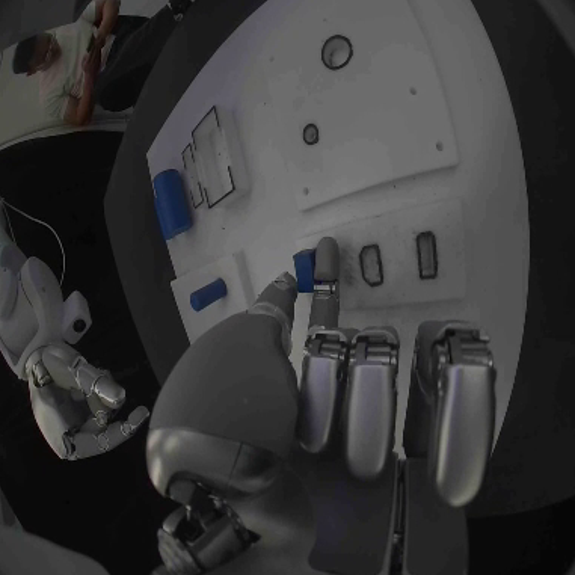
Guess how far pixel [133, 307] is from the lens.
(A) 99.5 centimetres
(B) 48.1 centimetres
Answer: (B)
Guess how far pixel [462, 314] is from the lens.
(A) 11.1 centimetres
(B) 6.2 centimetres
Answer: (A)
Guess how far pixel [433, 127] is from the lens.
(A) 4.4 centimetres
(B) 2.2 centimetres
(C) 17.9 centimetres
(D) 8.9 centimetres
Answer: (D)
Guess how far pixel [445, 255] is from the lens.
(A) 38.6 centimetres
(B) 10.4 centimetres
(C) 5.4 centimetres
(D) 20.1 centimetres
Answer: (B)
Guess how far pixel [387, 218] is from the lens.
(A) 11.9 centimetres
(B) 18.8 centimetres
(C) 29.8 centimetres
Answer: (A)
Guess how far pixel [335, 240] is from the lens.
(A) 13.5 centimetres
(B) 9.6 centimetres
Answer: (A)
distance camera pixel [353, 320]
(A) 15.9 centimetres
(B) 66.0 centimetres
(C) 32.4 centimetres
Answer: (A)
